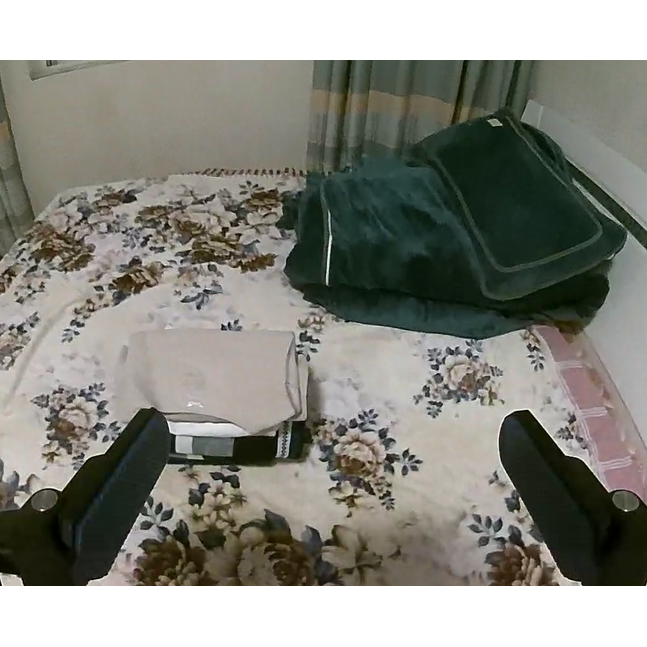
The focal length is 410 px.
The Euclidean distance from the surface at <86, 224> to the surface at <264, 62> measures 88.7 cm.
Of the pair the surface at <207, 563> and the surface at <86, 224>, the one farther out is the surface at <86, 224>.
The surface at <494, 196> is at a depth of 89.0 cm.
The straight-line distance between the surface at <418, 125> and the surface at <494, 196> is 74.3 cm.
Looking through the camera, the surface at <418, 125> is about 145.3 cm away.
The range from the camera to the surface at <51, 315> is 86.2 cm.
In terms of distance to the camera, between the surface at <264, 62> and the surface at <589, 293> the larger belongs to the surface at <264, 62>.
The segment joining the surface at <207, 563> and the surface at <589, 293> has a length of 98.0 cm.
